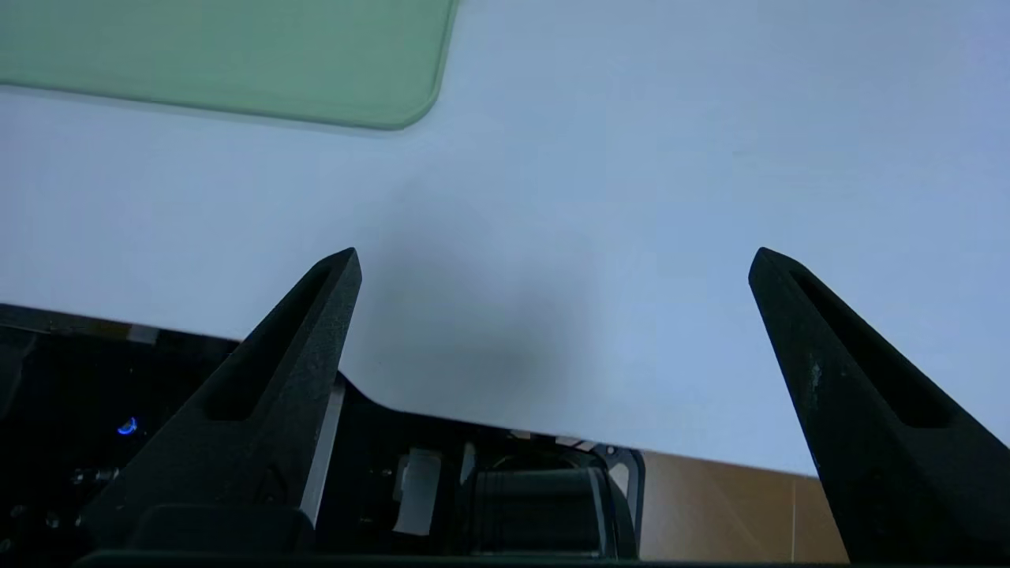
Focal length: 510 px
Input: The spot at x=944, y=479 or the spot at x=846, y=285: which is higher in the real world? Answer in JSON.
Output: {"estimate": "spot at x=944, y=479"}
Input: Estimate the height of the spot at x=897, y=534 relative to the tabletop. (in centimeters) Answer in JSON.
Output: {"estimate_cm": 21.8}
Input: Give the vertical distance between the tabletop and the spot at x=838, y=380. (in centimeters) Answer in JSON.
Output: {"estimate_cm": 20.8}
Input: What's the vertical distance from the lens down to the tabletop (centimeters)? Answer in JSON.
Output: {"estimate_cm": 29.4}
